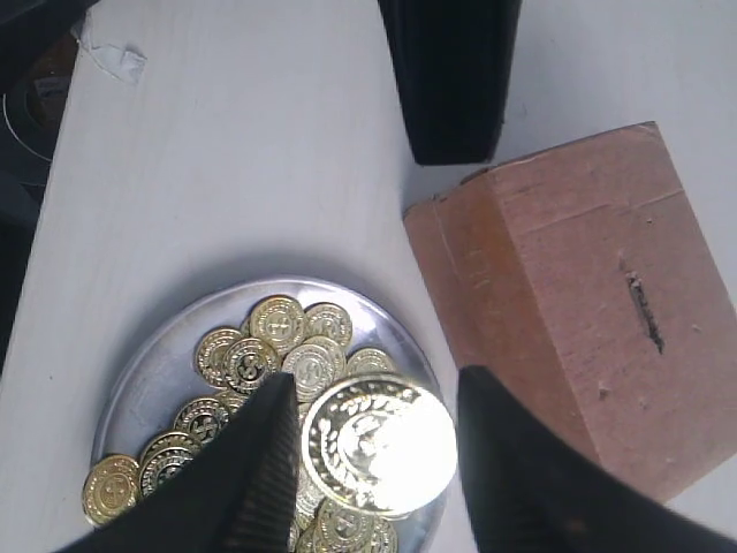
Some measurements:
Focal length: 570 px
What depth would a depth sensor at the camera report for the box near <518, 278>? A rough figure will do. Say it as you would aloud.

thirty centimetres

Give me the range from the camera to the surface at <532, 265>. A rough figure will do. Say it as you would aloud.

twenty-nine centimetres

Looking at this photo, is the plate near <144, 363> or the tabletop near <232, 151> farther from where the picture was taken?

the tabletop

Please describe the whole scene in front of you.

A round silver metal plate holding many gold-coloured coins sits on a white surface, and one coin is held up between my dark gripper fingers. To the right is a brown cardboard box with a dark mark on its top. A dark object reaches in from the top of the view, and the area past the left edge of the surface is dark.

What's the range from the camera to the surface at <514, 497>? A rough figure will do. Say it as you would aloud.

eight centimetres

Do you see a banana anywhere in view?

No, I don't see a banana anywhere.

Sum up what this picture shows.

It shows a gripper holding a shiny gold-coloured coin above a metal plate of similar coins, beside a brown cardboard box on a white surface.

